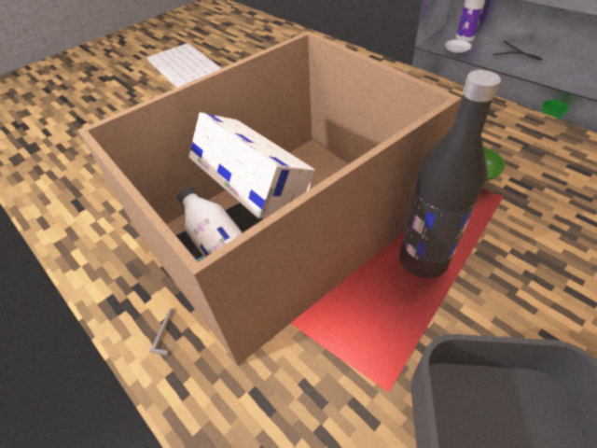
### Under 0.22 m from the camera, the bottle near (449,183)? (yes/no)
no

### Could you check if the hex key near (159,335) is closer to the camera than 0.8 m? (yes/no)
yes

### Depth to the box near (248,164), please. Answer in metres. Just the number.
0.470

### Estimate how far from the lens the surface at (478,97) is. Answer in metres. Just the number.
0.372

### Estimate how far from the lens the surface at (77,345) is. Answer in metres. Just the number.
1.479

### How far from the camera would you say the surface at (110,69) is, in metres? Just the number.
1.074

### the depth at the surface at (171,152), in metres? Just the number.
0.595

